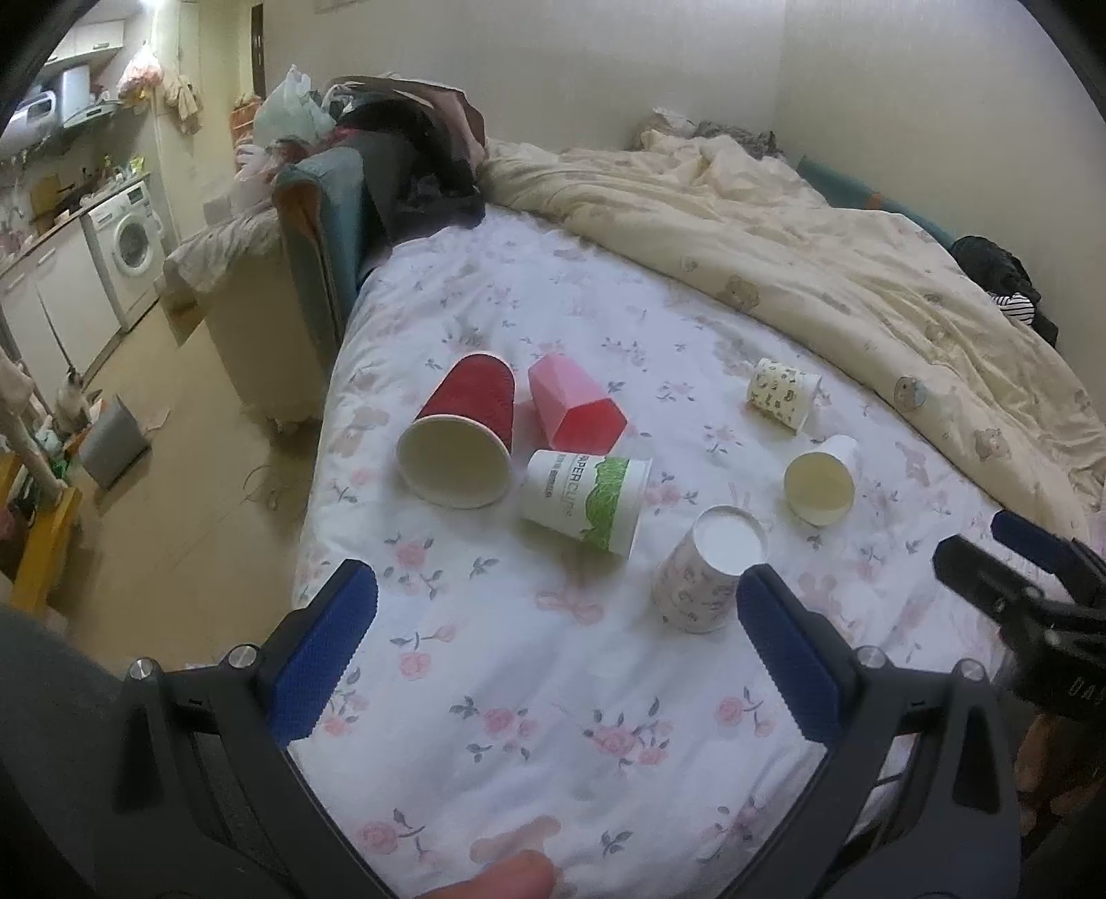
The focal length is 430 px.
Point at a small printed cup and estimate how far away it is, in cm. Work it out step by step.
Location: (585, 497)
Edges: (525, 483), (640, 509)
Size in pixels = sqrt((640 - 525)^2 + (509 - 483)^2) = 118 px
Physical size: about 7.8 cm
Distance = focal length * physical size / size in pixels = 430 * 7.8 / 118 = 28.4 cm
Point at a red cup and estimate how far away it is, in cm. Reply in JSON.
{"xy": [455, 451], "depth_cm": 29.2}
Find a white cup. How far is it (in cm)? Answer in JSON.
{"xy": [820, 482], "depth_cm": 31.7}
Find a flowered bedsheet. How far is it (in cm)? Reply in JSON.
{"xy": [516, 700], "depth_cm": 21.9}
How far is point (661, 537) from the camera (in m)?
0.319
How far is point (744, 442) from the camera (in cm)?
39.7
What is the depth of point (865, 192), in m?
0.924
